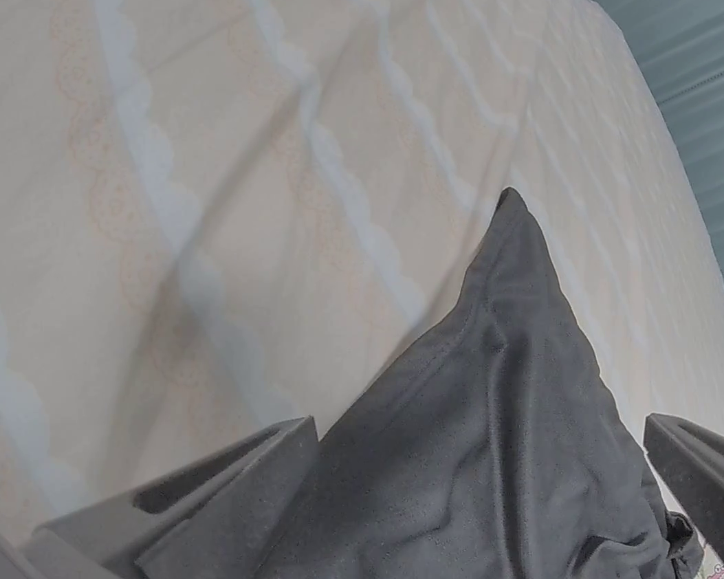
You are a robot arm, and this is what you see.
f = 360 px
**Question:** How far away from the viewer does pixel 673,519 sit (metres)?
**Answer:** ~0.257 metres.

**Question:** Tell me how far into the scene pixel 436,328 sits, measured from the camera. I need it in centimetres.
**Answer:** ~16.6 centimetres.

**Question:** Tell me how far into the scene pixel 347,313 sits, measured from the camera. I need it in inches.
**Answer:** ~6.0 inches.

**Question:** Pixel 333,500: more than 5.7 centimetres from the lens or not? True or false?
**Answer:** True.

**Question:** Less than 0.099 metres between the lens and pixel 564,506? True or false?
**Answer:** False.

